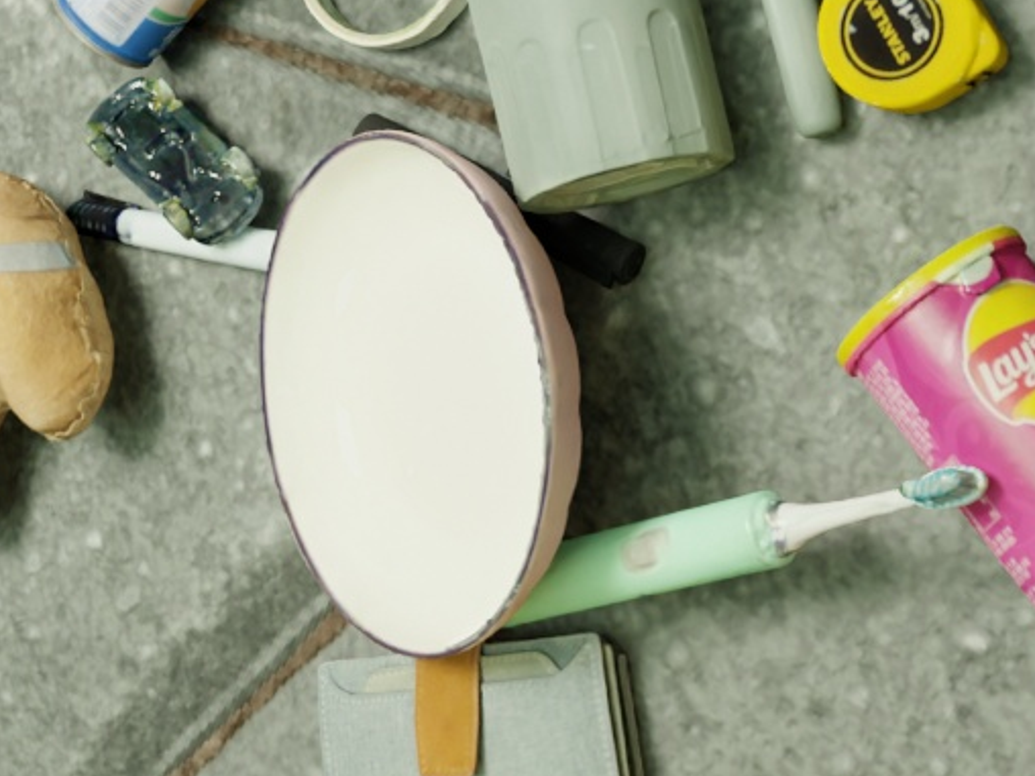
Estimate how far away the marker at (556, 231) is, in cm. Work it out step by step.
Opposite edges: (353, 132), (639, 274)
True size across the line of sight: about 12.3 cm
Size in pixels = sqrt((639 - 353)^2 + (274 - 132)^2) = 319 px
Focal length: about 1870 px
Distance = focal length * true size / size in pixels = 1870 * 12.3 / 319 = 72.1 cm
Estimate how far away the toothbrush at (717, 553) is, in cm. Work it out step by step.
Opposite edges: (532, 590), (987, 480)
True size across the line of sight: about 15.8 cm
Size in pixels = sqrt((987 - 532)^2 + (590 - 480)^2) = 468 px
Distance = focal length * true size / size in pixels = 1870 * 15.8 / 468 = 63.1 cm
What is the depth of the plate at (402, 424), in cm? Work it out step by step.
Opposite edges: (406, 129), (429, 657)
True size across the line of sight: about 19.5 cm
Size in pixels = sqrt((429 - 406)^2 + (657 - 129)^2) = 529 px
Distance = focal length * true size / size in pixels = 1870 * 19.5 / 529 = 68.9 cm
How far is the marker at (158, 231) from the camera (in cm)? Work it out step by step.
Opposite edges: (66, 210), (272, 252)
True size across the line of sight: about 8.9 cm
Size in pixels = sqrt((272 - 66)^2 + (252 - 210)^2) = 210 px
Distance = focal length * true size / size in pixels = 1870 * 8.9 / 210 = 79.3 cm
